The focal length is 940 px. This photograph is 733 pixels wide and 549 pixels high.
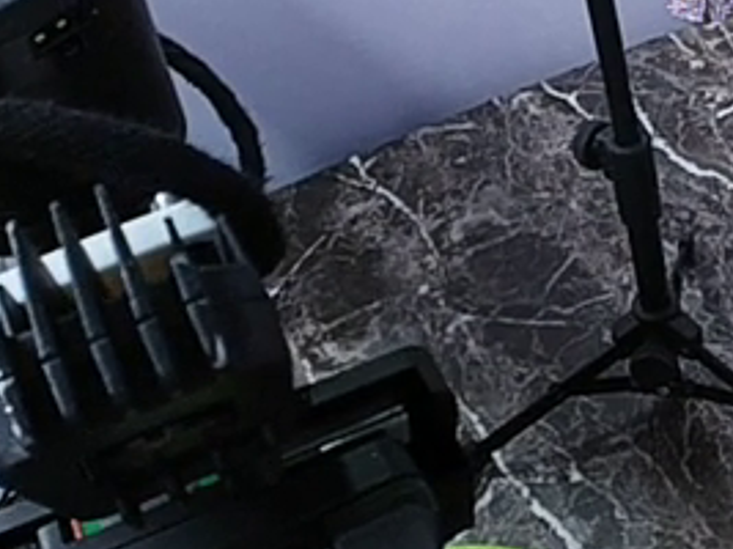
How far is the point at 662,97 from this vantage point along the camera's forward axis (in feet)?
2.177

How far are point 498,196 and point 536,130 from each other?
0.079 meters

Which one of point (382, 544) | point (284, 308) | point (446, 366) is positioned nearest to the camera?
point (382, 544)

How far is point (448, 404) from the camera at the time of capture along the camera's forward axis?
6.95 inches

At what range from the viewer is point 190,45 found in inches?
27.32

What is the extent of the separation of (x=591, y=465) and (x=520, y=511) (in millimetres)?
42

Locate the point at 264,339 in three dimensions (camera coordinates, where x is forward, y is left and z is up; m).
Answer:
(0.104, 0.011, -0.007)

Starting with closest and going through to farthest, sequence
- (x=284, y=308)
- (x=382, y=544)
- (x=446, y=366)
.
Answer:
1. (x=382, y=544)
2. (x=446, y=366)
3. (x=284, y=308)

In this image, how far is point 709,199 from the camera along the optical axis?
0.564 meters

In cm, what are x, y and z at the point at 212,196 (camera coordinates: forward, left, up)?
(10.5, 1.7, 0.9)

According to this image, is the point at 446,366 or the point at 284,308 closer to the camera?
the point at 446,366

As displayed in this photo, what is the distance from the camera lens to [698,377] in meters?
0.458

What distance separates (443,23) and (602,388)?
39.4 centimetres

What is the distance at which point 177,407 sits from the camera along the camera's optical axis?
0.104m

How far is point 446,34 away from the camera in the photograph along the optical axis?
74.3cm

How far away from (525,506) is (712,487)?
90mm

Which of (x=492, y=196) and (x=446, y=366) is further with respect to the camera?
(x=492, y=196)

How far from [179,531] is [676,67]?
63.6cm

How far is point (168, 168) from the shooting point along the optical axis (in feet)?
0.338

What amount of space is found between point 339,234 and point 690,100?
0.895ft

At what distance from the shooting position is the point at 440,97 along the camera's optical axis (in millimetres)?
772

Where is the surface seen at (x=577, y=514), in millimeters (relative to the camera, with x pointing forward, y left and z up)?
(424, -99, -112)
